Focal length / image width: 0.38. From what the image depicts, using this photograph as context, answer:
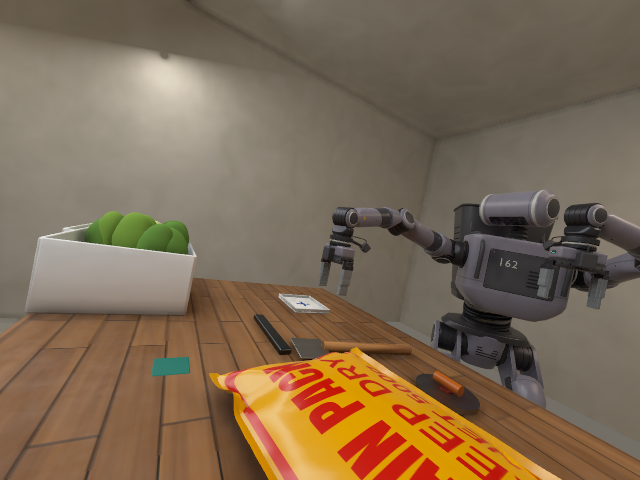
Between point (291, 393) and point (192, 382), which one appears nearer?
point (291, 393)

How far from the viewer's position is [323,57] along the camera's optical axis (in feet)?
8.186

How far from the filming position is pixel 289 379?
1.226 feet

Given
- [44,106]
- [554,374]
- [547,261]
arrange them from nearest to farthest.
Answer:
[547,261] → [44,106] → [554,374]

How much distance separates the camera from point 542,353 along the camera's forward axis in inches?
92.83

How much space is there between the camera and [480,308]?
1.005 m

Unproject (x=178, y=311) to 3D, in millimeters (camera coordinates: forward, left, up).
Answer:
(665, 364, -184)

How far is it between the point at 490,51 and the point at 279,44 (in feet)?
5.940

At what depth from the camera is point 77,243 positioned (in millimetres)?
556

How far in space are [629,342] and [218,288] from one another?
2932 mm

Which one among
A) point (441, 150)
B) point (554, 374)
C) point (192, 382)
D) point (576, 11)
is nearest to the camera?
point (192, 382)

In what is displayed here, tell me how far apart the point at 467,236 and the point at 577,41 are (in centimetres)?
197.6

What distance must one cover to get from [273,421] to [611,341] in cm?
294.5

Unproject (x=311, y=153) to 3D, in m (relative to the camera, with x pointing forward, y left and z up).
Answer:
(2.834, 0.093, 0.948)

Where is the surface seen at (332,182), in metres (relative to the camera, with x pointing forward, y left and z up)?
(3.000, -0.145, 0.667)

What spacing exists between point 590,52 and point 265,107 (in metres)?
2.598

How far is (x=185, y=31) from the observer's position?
216.2cm

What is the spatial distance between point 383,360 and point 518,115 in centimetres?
336.0

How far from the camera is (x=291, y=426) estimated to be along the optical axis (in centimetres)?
29.9

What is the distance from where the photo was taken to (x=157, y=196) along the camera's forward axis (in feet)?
7.178

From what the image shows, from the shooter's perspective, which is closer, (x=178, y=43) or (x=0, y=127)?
(x=0, y=127)

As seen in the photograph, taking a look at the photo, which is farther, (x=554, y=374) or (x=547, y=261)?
(x=554, y=374)

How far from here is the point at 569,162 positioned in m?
2.417
